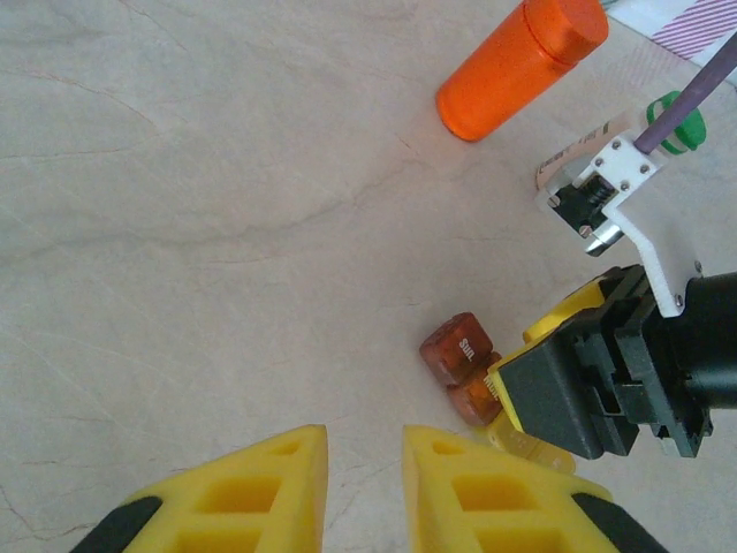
Query: Find the distance between the point at (351, 210) and the camera.
Result: 278 mm.
Query: What is the true 3D distance from the point at (351, 210) to the orange bottle seen at (518, 63)?
Result: 138 mm.
Query: How far is the point at (361, 45) located from the point at (677, 150)?
Result: 225 mm.
Query: How far into the scene is the orange bottle seen at (518, 63), counting from the camera?
Result: 278 mm.
Query: In this image, which is closer: the point at (637, 228) or the point at (361, 45)?
Result: The point at (637, 228).
